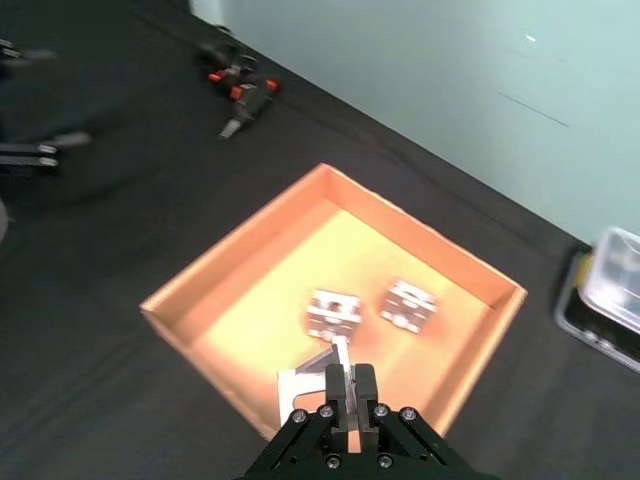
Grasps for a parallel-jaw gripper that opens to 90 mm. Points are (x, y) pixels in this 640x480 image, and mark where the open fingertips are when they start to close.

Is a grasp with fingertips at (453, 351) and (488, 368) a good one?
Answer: Yes

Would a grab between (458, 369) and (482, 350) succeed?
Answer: No

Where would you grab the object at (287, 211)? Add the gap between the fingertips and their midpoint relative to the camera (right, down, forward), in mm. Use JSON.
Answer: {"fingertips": [[430, 383], [466, 411]], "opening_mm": 30, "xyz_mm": [92, 111, 279]}

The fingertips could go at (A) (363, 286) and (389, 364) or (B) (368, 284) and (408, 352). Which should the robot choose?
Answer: B

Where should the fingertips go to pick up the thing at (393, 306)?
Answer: [[384, 281], [418, 355]]

